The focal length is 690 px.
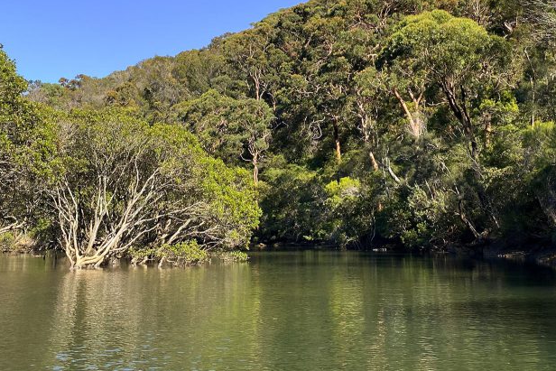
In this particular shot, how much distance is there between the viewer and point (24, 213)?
1883 inches

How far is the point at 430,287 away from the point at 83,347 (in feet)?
62.3

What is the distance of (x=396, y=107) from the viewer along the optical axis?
2932 inches

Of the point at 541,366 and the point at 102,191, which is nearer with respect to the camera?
the point at 541,366

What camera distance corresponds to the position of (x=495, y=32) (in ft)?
229

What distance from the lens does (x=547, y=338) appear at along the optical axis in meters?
19.1

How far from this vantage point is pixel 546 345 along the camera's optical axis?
1822cm

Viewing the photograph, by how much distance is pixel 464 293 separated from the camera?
99.3 ft

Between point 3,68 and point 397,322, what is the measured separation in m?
18.4

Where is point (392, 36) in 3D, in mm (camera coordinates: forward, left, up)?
(57579, -9600, 12512)

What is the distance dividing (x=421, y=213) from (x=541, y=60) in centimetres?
1629

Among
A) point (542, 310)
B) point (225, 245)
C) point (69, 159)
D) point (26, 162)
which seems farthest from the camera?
point (225, 245)

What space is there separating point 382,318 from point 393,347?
528 cm

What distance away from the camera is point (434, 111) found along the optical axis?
6736 cm

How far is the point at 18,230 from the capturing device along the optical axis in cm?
6752

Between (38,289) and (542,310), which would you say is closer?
(542,310)

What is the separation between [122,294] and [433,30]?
35825 millimetres

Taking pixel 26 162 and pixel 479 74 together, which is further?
pixel 479 74

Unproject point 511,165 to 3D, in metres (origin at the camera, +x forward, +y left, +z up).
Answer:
(52.84, -17.86, 1.53)

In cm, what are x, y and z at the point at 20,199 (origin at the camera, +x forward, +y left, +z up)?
(4370, 1608, -88)

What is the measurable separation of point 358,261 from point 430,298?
2515 centimetres

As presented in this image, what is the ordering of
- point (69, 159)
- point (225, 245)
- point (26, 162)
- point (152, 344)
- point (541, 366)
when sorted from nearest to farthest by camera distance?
1. point (541, 366)
2. point (152, 344)
3. point (26, 162)
4. point (69, 159)
5. point (225, 245)

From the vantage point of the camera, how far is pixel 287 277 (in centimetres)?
4025
